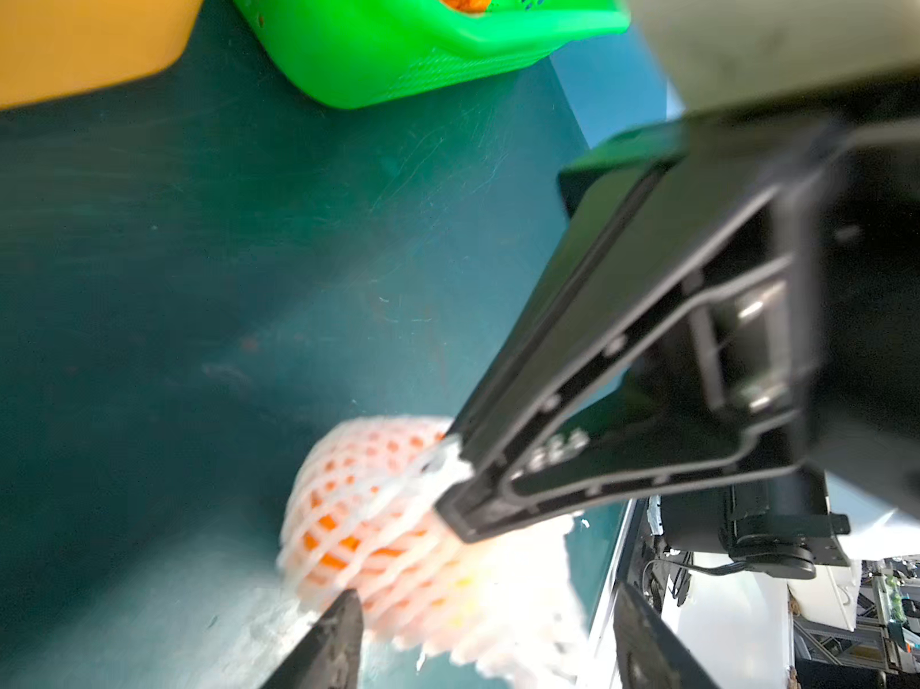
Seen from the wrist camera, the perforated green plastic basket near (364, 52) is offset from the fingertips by 5.7 cm to the left.
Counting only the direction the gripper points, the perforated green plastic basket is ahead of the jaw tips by 15.2 cm.
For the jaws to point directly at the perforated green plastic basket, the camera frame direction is up.
